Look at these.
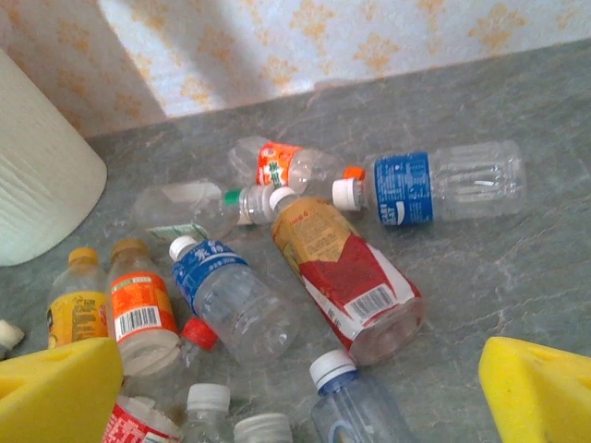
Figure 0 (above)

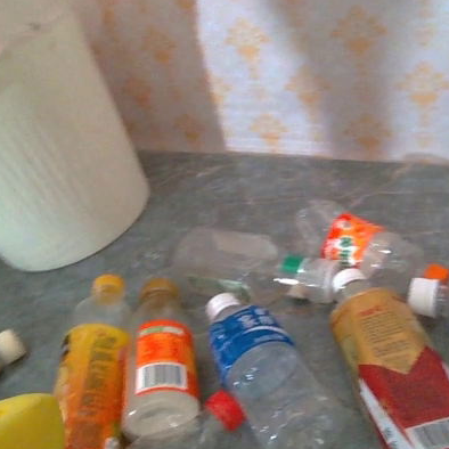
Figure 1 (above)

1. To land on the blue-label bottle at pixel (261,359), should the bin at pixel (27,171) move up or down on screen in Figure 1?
down
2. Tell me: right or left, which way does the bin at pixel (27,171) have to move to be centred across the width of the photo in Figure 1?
right
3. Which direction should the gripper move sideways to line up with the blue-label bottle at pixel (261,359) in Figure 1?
left
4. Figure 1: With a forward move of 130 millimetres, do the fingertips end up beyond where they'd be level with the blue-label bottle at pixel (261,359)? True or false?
false
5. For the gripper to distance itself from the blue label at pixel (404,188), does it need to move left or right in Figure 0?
left
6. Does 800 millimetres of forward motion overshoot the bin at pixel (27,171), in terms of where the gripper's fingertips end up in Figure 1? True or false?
true
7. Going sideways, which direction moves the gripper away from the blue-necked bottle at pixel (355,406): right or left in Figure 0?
left
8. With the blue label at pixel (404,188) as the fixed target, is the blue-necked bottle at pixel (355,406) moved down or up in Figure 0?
up
